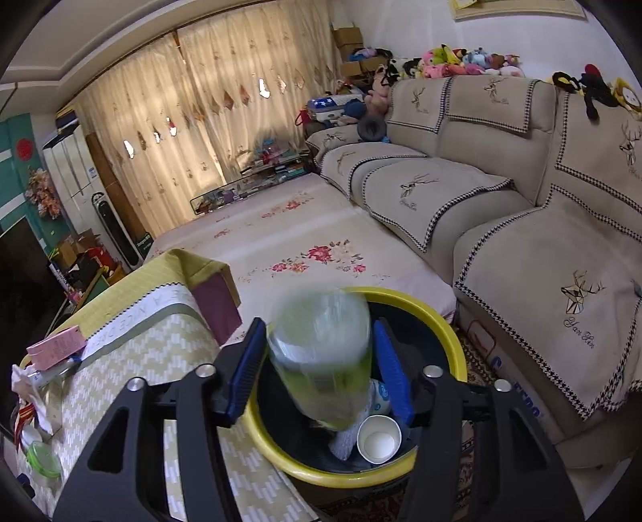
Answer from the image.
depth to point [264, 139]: 2.40 m
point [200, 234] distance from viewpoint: 1.84 m
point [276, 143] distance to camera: 2.42 m
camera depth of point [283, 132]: 2.39 m
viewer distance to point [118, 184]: 1.96 m
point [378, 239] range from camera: 1.17 m
